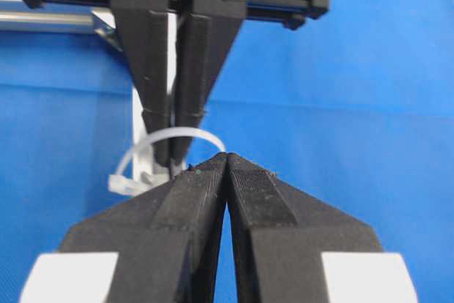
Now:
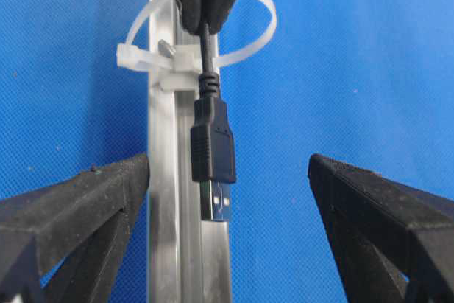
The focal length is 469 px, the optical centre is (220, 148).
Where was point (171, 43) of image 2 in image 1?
[150, 173]
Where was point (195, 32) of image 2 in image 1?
[165, 165]
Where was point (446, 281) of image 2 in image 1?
on the gripper
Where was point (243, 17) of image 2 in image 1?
[203, 153]
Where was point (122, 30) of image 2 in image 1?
[110, 165]
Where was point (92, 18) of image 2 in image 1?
[88, 158]
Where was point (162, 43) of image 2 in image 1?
[144, 173]
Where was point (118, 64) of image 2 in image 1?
[110, 190]
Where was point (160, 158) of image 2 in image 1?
hidden
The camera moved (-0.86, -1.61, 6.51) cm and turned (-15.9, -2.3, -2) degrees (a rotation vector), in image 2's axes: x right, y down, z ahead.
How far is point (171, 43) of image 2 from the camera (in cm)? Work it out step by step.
Same point in image 1: (150, 173)
Lens distortion: small
Corrected for the turn = (150, 173) rotated by (15.9, 2.3, 2) degrees = (169, 39)
Shift in y = 39 - 43 = -4 px, too small to triangulate
Depth ≈ 19.1 cm
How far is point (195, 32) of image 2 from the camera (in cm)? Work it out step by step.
Same point in image 1: (165, 165)
Lens distortion: small
Corrected for the turn = (165, 165) rotated by (15.9, 2.3, 2) degrees = (185, 31)
Shift in x = 185 - 195 = -10 px
Pixels from centre = 185 - 220 = -35 px
Depth = (focal length * move right - pixels from centre * move ahead) / shift = (469 * (-0.86) - (-35) * 6.51) / (-10) = (-403.34 - (-227.85)) / (-10) = -175.49 / (-10) = 17.5 cm
